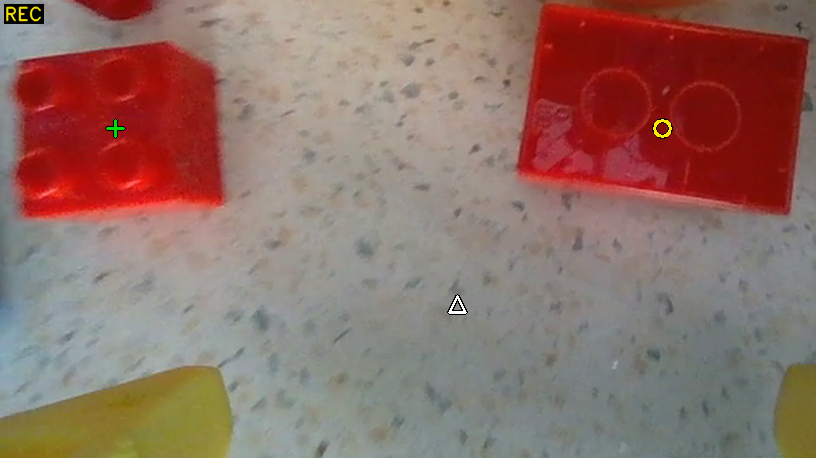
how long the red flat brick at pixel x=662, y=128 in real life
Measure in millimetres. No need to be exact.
Maybe 47 millimetres.
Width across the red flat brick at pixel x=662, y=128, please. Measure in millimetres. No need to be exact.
About 31 millimetres.
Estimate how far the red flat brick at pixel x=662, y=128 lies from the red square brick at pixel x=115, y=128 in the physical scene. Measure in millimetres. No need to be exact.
approx 100 millimetres
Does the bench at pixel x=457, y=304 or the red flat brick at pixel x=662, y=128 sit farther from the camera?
The bench is farther.
